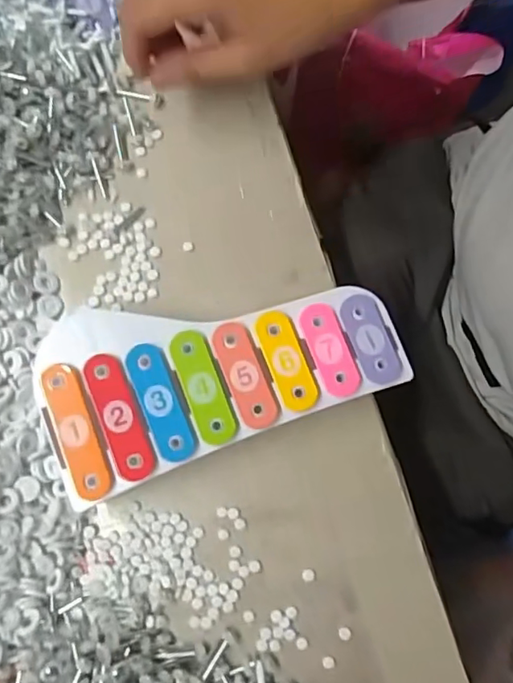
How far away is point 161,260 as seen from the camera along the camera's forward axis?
392mm

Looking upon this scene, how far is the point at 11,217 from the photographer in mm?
374

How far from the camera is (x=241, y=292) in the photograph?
39.1cm

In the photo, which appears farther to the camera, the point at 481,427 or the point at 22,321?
the point at 481,427

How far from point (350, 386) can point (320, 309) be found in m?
0.053

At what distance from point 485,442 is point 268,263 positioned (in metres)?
0.222

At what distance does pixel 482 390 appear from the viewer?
0.449 metres

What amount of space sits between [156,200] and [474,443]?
30.9 cm

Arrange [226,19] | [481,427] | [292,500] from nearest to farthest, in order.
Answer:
[226,19]
[292,500]
[481,427]

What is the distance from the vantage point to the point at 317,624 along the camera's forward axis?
1.180 ft

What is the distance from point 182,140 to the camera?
40.7cm

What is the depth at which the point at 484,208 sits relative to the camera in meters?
0.383

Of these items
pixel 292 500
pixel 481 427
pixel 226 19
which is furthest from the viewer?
pixel 481 427

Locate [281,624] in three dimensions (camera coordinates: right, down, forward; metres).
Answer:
(0.016, 0.186, 0.360)

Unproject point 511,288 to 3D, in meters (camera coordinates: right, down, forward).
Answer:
(0.169, -0.035, 0.363)

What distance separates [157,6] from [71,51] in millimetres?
112

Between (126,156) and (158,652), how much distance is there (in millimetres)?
342

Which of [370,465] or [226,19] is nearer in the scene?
[226,19]

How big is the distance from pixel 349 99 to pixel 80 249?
42.9cm

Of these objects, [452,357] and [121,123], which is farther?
[452,357]

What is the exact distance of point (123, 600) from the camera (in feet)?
1.169

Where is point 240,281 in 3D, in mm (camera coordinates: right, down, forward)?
(-12, -43, 392)

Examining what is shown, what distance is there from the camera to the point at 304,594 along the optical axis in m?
0.362
